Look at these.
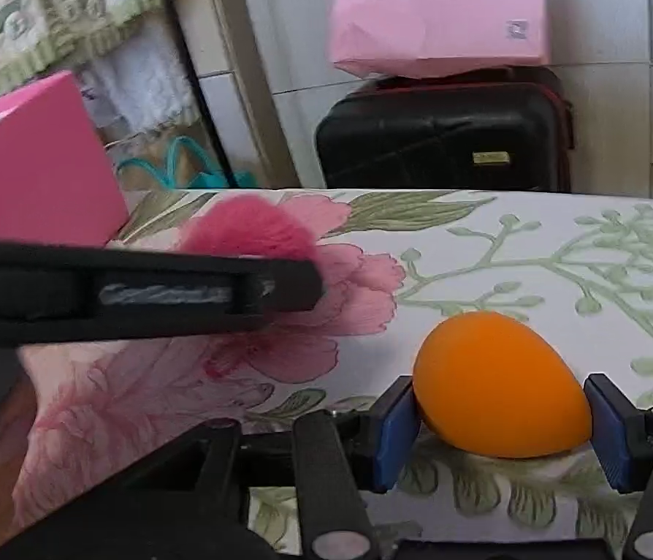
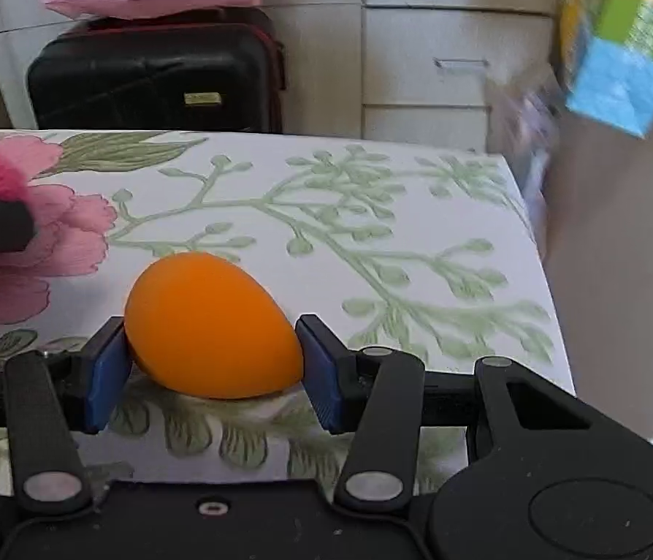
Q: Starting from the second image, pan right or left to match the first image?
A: left
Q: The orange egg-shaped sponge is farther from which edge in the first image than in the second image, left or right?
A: left
